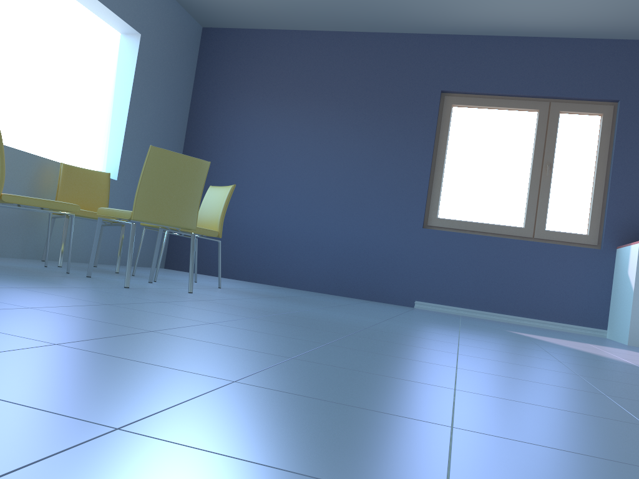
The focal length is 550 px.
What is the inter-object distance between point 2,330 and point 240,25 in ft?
16.1

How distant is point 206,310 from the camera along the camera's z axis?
2.15 meters

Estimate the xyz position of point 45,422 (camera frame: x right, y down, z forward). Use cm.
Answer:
(-32, 22, 65)

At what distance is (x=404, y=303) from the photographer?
16.2 ft

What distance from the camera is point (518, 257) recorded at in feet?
15.5

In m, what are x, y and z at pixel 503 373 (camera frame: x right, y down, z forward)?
(0.53, 0.39, 1.60)

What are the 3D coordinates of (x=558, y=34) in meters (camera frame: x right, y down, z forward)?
(2.05, -1.76, 4.74)

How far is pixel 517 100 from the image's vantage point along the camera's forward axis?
4875 mm

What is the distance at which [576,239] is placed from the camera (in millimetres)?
4654

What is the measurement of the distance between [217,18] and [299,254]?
96.3 inches

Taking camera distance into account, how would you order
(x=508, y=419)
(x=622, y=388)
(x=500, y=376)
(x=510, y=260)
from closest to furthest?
(x=508, y=419)
(x=500, y=376)
(x=622, y=388)
(x=510, y=260)

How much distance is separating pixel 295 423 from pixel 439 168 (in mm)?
4436

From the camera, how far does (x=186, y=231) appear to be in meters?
3.48

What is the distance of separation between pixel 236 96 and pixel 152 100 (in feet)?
2.85

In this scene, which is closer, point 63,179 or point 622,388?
point 622,388

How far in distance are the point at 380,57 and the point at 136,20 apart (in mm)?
2180

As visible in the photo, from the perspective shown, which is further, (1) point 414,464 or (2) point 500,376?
(2) point 500,376

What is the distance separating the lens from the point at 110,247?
468 centimetres

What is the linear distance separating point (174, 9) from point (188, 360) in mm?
4793

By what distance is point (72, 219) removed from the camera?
3019mm

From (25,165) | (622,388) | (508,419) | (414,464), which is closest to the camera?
(414,464)

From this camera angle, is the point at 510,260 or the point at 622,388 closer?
the point at 622,388

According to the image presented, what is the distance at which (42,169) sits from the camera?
3.84 metres
